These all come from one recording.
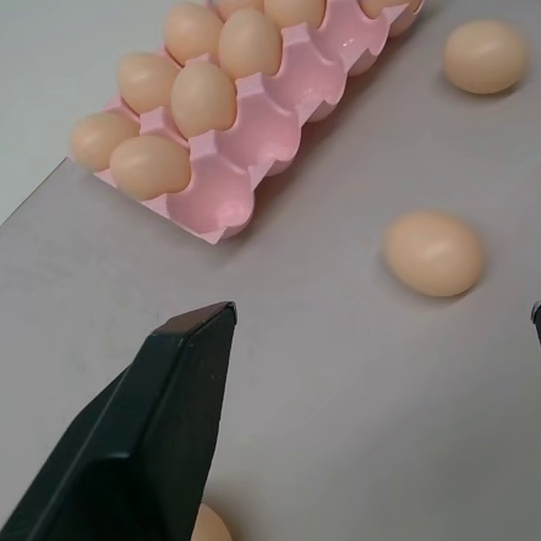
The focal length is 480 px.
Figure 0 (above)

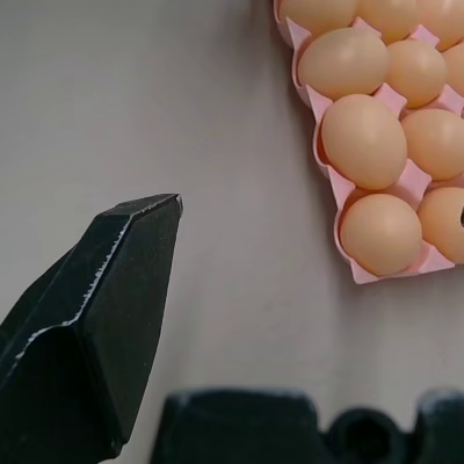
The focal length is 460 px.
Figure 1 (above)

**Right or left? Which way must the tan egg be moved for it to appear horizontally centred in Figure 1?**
Left.

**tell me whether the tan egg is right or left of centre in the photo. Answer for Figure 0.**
Left.

